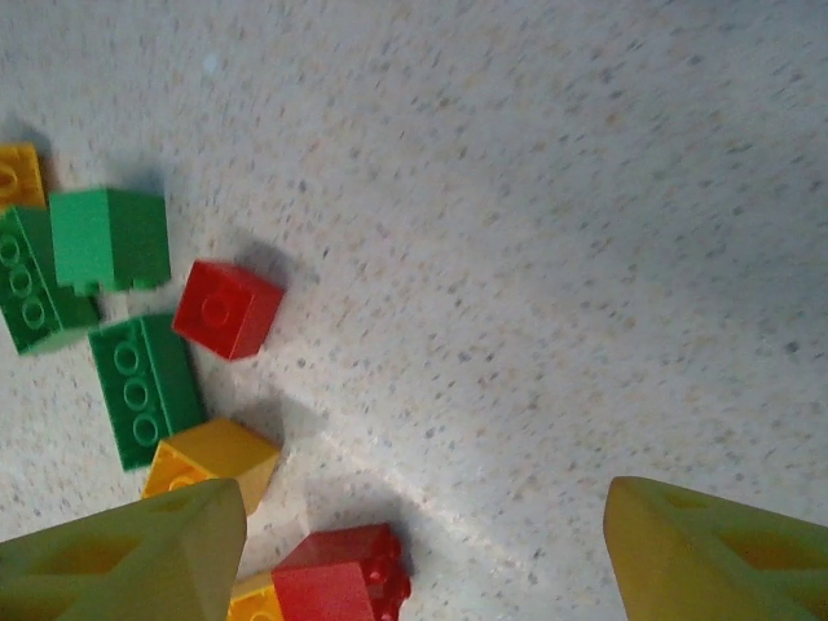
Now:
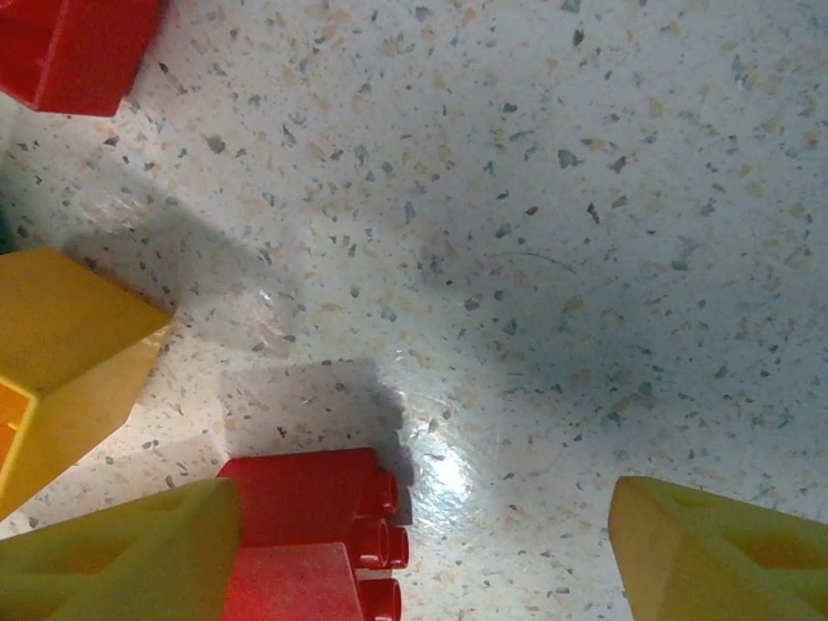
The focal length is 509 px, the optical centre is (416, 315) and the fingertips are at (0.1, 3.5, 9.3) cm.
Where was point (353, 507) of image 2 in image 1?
[367, 547]
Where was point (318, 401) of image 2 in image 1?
[355, 495]
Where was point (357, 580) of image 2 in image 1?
[368, 589]
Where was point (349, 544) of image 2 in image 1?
[363, 566]
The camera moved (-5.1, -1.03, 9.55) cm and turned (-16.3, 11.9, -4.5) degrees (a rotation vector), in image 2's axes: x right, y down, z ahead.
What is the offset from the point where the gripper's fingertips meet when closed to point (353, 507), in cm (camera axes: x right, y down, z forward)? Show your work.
In image 1: (367, 547)
Lens distortion: small
Corrected for the turn = (367, 547) rotated by (16.3, -11.9, 4.5) degrees = (253, 386)
Parallax in y = 386 − 507 = -121 px
Pixels from centre = 386 − 315 = 71 px
Depth = (focal length × move down − pixels from centre × move ahead) / parallax = (509 × (-1.03) − 71 × 9.55) / (-121) = (-524.27 − 678.05) / (-121) = -1202.32 / (-121) = 9.9 cm
Right of the camera = (x − centre x) × depth / focal length = (353 − 416) × 9.9 / 509 = -1.2 cm
Down from the camera = (y − centre y) × depth / focal length = (507 − 315) × 9.9 / 509 = 3.7 cm
Offset = (right, down, depth) − fingertips = (-1.2, 3.7, 9.9) − (0.1, 3.5, 9.3) = (-1.3, 0.2, 0.6) cm
Between the fingers? yes
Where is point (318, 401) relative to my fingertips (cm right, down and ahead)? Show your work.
In image 1: (355, 495)
Lens distortion: small
Corrected for the turn = (355, 495) rotated by (16.3, -11.9, 4.5) degrees = (241, 338)
Parallax in x = 241 − 318 = -77 px
Pixels from centre = 241 − 416 = -175 px
Depth = (focal length × move right − pixels from centre × move ahead) / parallax = (509 × (-5.1) − (-175) × 9.55) / (-77) = (-2595.9 − (-1671.25)) / (-77) = -924.65 / (-77) = 12.0 cm
Right of the camera = (x − centre x) × depth / focal length = (318 − 416) × 12.0 / 509 = -2.3 cm
Down from the camera = (y − centre y) × depth / focal length = (401 − 315) × 12.0 / 509 = 2.0 cm
Offset = (right, down, depth) − fingertips = (-2.3, 2.0, 12.0) − (0.1, 3.5, 9.3) = (-2.4, -1.5, 2.7) cm
Between the fingers? no
